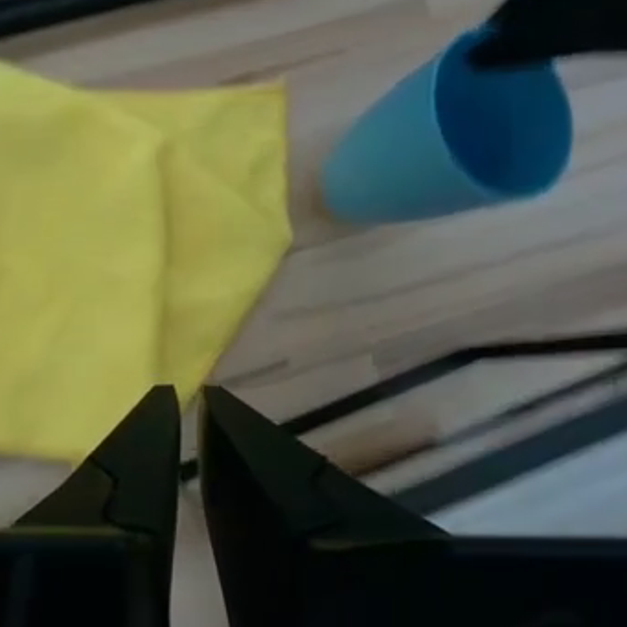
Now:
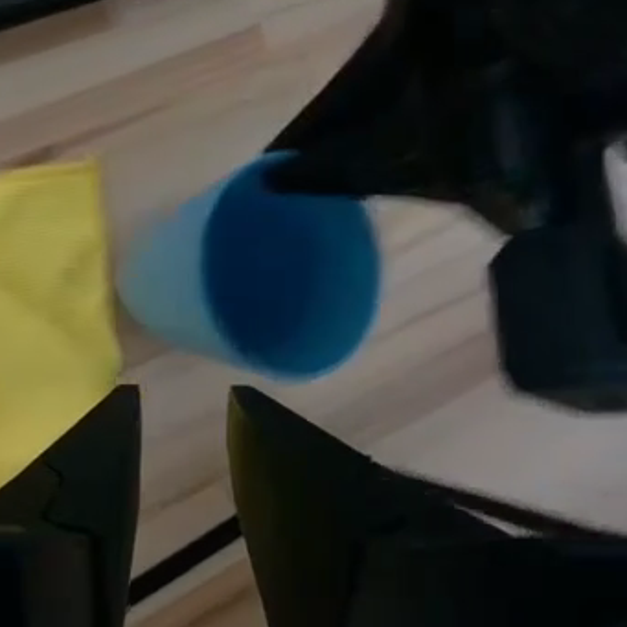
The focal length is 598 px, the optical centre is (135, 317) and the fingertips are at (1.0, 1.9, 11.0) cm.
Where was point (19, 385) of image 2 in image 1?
[212, 243]
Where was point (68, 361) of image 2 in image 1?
[253, 228]
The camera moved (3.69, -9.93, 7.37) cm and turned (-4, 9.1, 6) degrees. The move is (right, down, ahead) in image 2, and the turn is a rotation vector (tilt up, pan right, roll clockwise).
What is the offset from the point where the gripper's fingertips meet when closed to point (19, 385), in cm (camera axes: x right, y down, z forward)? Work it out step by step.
In image 1: (212, 243)
Lens distortion: small
Corrected for the turn = (212, 243) rotated by (4, -9.1, -6) degrees = (107, 198)
Parallax in y = 198 - 385 = -187 px
Pixels from centre = 198 - 317 = -119 px
Depth = (focal length * move down - pixels from centre * move ahead) / parallax = (598 * (-9.93) - (-119) * 7.37) / (-187) = (-5938.14 - (-877.03)) / (-187) = -5061.11 / (-187) = 27.1 cm
Right of the camera = (x - centre x) * depth / focal length = (19 - 135) * 27.1 / 598 = -5.3 cm
Down from the camera = (y - centre y) * depth / focal length = (385 - 317) * 27.1 / 598 = 3.1 cm
From the fingertips = (right, down, depth) - fingertips = (-5.3, 3.1, 27.1) - (1.0, 1.9, 11.0) = (-6.3, 1.2, 16.1) cm
Would the fingertips close on that exact spot? no
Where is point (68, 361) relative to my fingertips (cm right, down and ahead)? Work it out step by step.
In image 1: (253, 228)
Lens distortion: small
Corrected for the turn = (253, 228) rotated by (4, -9.1, -6) degrees = (146, 180)
Parallax in y = 180 - 361 = -181 px
Pixels from centre = 180 - 317 = -137 px
Depth = (focal length * move down - pixels from centre * move ahead) / parallax = (598 * (-9.93) - (-137) * 7.37) / (-181) = (-5938.14 - (-1009.69)) / (-181) = -4928.45 / (-181) = 27.2 cm
Right of the camera = (x - centre x) * depth / focal length = (68 - 135) * 27.2 / 598 = -3.0 cm
Down from the camera = (y - centre y) * depth / focal length = (361 - 317) * 27.2 / 598 = 2.0 cm
From the fingertips = (right, down, depth) - fingertips = (-3.0, 2.0, 27.2) - (1.0, 1.9, 11.0) = (-4.0, 0.1, 16.2) cm
Would the fingertips close on that exact spot? no
